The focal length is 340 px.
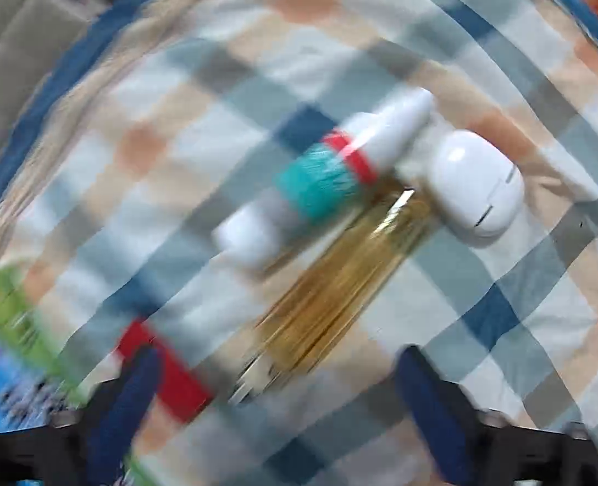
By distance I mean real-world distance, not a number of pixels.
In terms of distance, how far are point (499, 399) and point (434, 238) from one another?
106 millimetres

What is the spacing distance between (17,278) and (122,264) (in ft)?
0.422

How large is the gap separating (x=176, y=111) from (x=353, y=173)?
122 mm

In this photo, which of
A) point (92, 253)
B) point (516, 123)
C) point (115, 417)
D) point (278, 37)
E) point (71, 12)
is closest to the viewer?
point (115, 417)

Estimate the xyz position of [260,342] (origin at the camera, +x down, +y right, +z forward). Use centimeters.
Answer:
(5.7, -2.1, 18.6)

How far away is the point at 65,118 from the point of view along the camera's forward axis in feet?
0.684

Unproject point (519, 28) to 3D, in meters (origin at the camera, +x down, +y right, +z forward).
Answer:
(-0.141, 0.147, 0.154)

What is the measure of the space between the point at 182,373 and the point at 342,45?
22.2 cm

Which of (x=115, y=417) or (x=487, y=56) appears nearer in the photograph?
(x=115, y=417)

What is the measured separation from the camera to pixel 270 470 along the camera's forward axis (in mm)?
182

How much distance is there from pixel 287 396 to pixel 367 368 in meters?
0.049

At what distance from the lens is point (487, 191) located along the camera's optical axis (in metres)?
0.151

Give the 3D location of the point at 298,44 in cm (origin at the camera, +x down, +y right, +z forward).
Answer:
(-12.2, 0.2, 18.4)

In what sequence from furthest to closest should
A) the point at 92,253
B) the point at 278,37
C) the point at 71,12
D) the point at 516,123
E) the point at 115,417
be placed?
the point at 71,12 → the point at 92,253 → the point at 278,37 → the point at 516,123 → the point at 115,417

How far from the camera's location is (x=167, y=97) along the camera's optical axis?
0.648 ft

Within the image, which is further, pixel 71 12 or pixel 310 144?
pixel 71 12

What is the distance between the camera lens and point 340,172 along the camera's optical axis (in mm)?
157

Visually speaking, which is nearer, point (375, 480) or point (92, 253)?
point (375, 480)

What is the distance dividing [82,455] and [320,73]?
0.206 m

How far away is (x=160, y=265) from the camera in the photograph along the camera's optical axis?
0.198 metres

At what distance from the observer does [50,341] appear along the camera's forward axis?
0.211m

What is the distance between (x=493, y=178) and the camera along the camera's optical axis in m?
0.151

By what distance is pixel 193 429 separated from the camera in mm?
191
